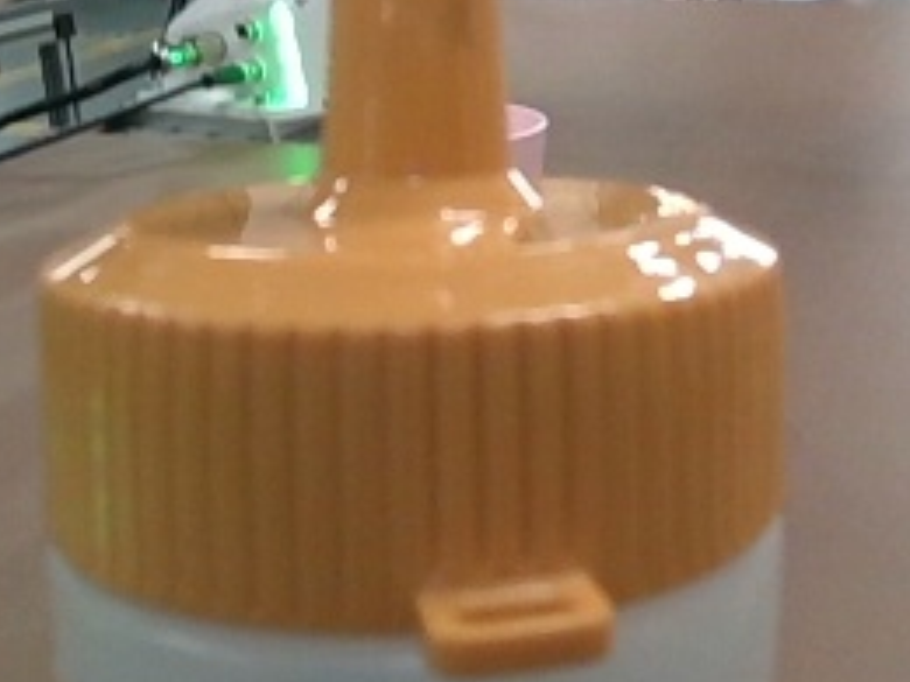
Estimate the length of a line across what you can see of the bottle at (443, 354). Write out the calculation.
Actual span ≈ 4.1 cm
Edges: (47, 354), (778, 354)
Apparent span = 778 - 47 = 731 px
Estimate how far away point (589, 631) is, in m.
0.07
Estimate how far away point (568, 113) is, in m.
1.04
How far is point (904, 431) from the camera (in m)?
0.51
